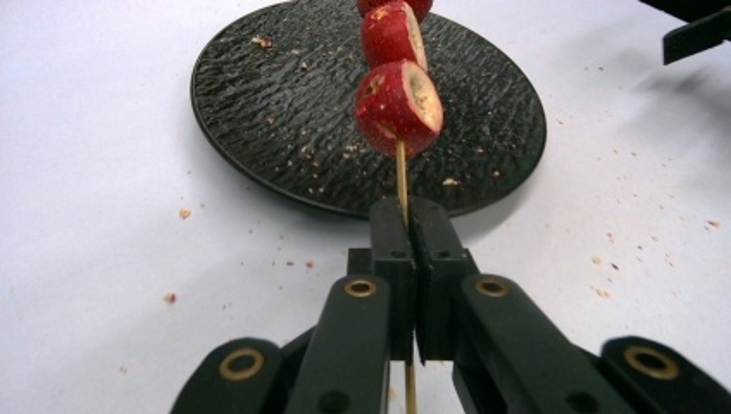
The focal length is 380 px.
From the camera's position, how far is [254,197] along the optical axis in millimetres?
188

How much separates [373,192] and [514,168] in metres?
0.079

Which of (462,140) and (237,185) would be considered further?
(462,140)

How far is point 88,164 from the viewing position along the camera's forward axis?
187 mm

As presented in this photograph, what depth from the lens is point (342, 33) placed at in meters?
0.267

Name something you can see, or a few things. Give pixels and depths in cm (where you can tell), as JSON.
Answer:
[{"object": "thin wooden skewer", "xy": [400, 176]}, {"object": "black textured plate", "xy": [276, 111], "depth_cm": 21.3}]

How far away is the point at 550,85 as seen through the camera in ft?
0.957

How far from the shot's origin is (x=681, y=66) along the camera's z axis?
337 millimetres

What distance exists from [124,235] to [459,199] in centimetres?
15.4

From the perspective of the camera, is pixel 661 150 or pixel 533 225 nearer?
pixel 533 225

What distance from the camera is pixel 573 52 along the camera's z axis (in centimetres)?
32.8

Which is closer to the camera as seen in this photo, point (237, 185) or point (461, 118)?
point (237, 185)

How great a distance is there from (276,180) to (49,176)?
0.373 ft

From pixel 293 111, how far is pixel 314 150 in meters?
0.036

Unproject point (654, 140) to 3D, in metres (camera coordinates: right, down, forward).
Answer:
(0.205, -0.048, 0.264)

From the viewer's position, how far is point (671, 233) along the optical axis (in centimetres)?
21.1

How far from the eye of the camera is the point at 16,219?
0.538 ft

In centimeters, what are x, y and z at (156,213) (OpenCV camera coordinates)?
(-9.9, 0.3, 17.5)
